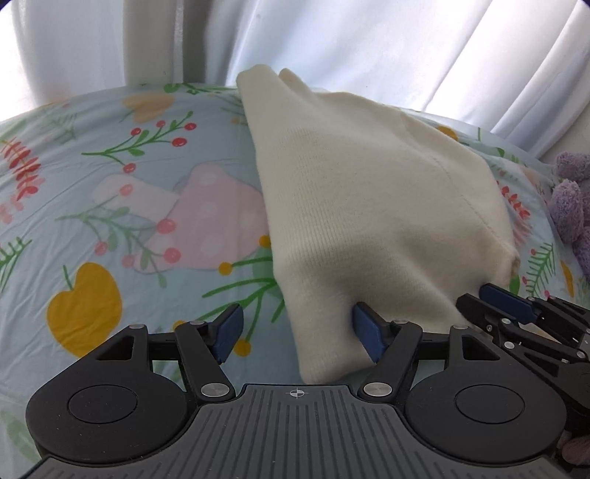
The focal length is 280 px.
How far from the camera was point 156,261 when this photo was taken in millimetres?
171

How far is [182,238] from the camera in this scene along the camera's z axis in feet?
0.604

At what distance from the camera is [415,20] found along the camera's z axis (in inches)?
10.53

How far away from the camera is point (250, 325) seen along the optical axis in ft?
0.542

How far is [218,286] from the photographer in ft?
0.568

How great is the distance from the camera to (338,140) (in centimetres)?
19.5

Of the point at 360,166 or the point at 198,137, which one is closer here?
the point at 360,166

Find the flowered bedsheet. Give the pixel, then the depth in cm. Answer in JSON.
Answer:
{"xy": [93, 207], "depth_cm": 17.8}

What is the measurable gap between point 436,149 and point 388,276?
0.172 meters

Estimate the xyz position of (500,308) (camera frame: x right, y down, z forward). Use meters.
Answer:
(0.165, 0.052, 0.174)

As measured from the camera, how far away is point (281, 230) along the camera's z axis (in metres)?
0.166

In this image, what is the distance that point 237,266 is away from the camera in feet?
0.600

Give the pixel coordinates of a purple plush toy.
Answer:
[572, 199]

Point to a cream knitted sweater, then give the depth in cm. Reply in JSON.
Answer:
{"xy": [368, 207], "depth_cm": 16.9}

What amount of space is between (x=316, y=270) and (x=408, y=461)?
0.115 metres

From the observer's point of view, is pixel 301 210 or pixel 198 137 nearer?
pixel 301 210

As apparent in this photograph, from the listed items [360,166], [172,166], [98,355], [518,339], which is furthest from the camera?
[172,166]

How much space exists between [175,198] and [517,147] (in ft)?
2.171

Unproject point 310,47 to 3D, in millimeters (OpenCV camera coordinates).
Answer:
(19, -269, 309)

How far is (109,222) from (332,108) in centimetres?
22.1
